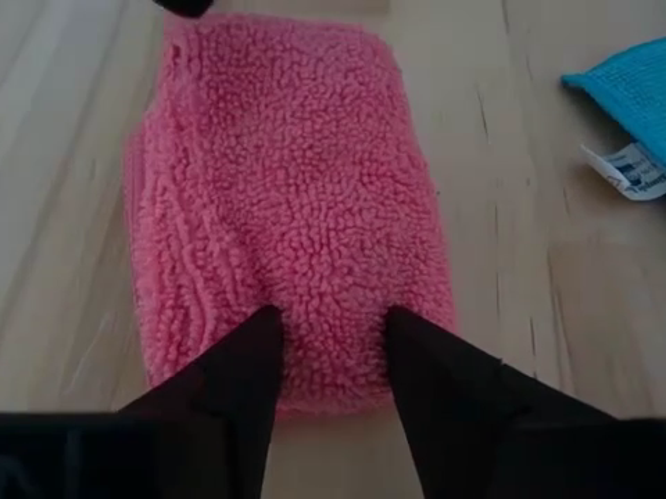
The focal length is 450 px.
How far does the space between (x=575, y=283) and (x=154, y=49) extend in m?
0.174

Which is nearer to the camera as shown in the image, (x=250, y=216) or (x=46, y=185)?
(x=250, y=216)

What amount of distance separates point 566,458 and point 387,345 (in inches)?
2.20

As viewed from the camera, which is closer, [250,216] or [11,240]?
[250,216]

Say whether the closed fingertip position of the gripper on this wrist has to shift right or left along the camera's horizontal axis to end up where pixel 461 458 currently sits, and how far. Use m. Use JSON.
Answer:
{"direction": "right", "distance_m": 0.018}

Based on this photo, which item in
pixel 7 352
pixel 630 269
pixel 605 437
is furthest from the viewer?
pixel 630 269

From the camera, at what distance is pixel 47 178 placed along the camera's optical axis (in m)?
0.146

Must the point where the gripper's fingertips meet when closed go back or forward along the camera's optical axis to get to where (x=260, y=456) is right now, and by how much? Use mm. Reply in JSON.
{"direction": "back", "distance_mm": 30}

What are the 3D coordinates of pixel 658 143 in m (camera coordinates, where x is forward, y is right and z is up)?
(0.151, 0.104, 0.034)

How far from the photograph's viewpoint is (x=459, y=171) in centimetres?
15.5

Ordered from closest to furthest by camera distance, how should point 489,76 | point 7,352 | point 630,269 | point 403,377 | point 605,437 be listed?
point 605,437, point 403,377, point 7,352, point 630,269, point 489,76

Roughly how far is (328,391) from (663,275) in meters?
0.111

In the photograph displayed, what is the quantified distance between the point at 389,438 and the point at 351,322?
0.119ft

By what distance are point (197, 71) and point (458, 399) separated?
0.099m

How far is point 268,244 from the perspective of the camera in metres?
0.106

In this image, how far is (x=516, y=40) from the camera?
0.185 m

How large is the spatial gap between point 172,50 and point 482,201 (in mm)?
104

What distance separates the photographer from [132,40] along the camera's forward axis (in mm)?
177

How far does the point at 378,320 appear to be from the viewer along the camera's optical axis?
0.342 ft

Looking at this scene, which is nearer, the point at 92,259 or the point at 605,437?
the point at 605,437

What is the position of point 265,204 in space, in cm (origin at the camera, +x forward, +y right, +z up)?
(10.9, -1.7, 1.1)

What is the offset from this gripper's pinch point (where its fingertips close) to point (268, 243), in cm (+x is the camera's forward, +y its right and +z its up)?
(-0.4, -1.7, 2.2)

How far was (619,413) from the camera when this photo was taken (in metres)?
0.123

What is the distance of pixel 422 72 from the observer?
17.5cm

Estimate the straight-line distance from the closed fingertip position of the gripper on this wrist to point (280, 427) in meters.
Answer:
0.031

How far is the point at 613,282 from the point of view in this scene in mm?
140

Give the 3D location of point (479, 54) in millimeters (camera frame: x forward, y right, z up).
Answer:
(180, 57, 76)
